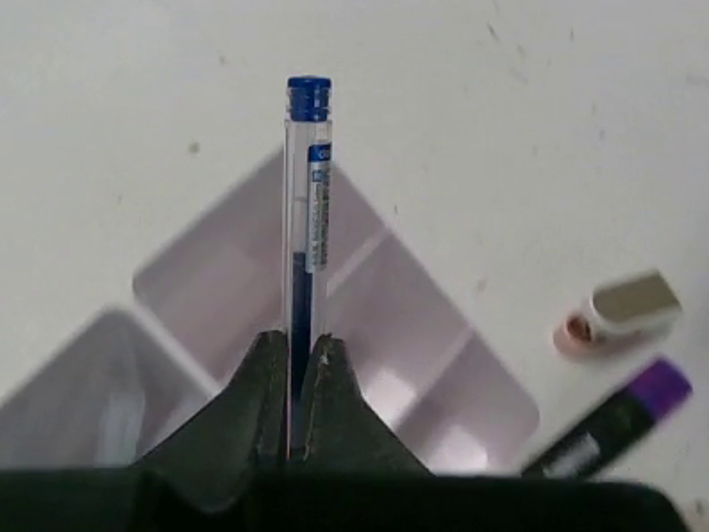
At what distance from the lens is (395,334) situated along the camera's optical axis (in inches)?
13.31

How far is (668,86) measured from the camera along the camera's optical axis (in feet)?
1.65

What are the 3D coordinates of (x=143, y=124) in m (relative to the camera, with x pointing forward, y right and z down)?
(0.427, -0.130, -0.087)

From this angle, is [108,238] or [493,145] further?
[493,145]

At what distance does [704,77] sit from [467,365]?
1.108 feet

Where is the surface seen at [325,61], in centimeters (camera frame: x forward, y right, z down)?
(47.2, -1.9, -13.7)

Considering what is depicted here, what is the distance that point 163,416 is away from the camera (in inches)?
9.06

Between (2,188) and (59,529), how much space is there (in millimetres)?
411

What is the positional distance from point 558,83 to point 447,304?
0.27 metres

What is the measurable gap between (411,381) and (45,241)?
214mm

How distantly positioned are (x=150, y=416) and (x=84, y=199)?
8.31 inches

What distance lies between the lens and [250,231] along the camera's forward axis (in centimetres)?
28.8

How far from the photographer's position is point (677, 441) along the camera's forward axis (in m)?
0.38

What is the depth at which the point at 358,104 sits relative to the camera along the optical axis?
0.46 m

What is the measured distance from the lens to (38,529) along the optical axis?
0.03m

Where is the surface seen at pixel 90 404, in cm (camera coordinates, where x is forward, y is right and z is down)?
(23.5, -9.0, 4.7)

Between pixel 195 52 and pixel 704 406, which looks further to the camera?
pixel 195 52

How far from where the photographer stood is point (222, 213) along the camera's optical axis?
261 millimetres

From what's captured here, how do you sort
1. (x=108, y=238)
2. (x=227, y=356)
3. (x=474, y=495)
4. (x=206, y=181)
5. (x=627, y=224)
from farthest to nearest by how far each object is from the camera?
(x=627, y=224)
(x=206, y=181)
(x=108, y=238)
(x=227, y=356)
(x=474, y=495)

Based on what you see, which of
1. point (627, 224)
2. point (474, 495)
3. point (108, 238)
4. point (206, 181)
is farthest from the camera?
point (627, 224)

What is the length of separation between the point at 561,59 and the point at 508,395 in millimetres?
292

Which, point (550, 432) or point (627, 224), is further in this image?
point (627, 224)

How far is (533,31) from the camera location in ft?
1.68
